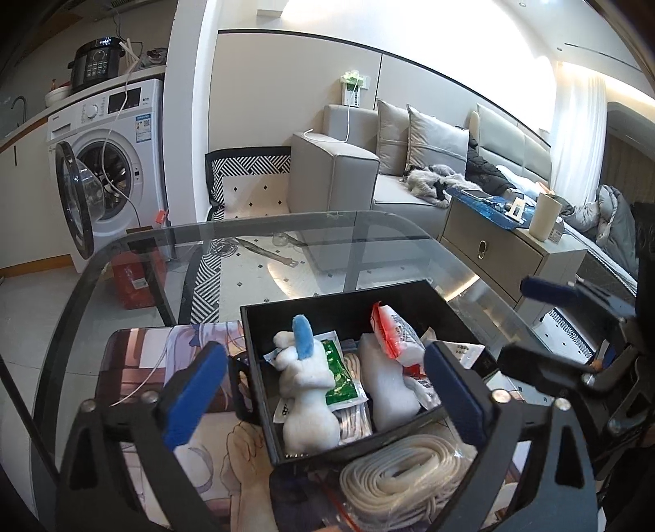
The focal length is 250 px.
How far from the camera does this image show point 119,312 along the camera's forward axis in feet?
0.776

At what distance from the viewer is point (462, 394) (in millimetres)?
67

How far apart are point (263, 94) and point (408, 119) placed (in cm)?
85.0

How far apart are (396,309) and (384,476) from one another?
0.158 meters

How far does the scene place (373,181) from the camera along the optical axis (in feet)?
2.920

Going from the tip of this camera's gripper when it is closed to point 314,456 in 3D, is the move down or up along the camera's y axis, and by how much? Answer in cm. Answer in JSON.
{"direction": "down", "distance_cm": 6.0}

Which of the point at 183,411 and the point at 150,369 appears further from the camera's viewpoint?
the point at 150,369

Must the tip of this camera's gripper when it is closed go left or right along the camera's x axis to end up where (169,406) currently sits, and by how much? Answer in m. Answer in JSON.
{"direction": "left", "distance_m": 0.050}

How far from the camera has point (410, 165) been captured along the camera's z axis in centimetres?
116.7

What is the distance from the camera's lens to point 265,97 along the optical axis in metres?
1.183

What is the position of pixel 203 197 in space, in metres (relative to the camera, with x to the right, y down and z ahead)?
(-0.649, -0.399, 1.179)

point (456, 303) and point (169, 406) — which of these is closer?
point (169, 406)

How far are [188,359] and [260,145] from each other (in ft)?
4.796

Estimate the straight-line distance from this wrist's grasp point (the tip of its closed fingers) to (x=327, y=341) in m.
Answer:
0.094

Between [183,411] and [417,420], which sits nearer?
[183,411]

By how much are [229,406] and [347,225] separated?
430 mm

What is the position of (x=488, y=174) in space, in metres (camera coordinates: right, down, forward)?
(1.085, -0.651, 1.327)

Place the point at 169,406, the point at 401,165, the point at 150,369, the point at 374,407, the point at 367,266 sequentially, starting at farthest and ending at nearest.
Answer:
the point at 401,165 → the point at 367,266 → the point at 150,369 → the point at 374,407 → the point at 169,406

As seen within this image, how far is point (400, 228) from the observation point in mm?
561

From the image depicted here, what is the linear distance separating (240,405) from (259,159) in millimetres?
1523

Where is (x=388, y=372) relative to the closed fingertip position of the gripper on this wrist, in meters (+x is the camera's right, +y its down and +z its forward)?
(0.049, 0.044, 0.052)

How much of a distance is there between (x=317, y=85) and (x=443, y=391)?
163.7 centimetres

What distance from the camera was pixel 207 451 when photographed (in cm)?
14.4

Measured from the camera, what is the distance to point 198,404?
7.6 cm

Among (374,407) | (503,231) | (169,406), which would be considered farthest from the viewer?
(503,231)

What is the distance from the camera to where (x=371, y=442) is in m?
0.123

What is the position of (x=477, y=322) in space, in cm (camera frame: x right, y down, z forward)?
(21.5, 7.1, 30.5)
